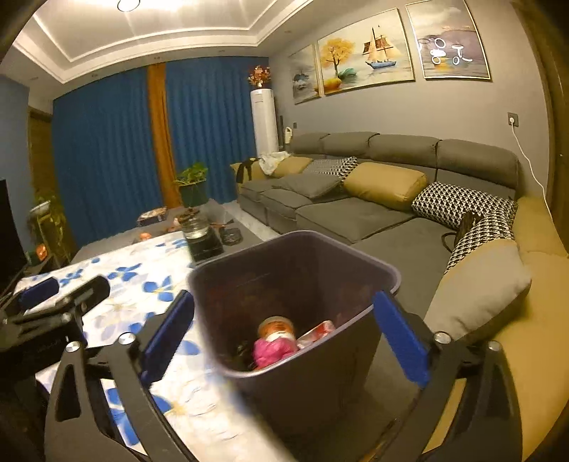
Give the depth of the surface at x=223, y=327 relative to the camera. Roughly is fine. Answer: Around 35cm.
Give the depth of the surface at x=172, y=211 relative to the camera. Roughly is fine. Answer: Around 179cm.
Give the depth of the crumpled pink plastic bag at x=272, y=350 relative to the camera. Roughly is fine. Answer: Around 31cm.
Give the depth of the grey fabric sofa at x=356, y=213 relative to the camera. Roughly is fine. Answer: Around 134cm.
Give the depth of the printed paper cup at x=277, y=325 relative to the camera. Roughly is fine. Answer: Around 37cm.
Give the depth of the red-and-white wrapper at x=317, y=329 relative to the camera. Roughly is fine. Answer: Around 37cm.
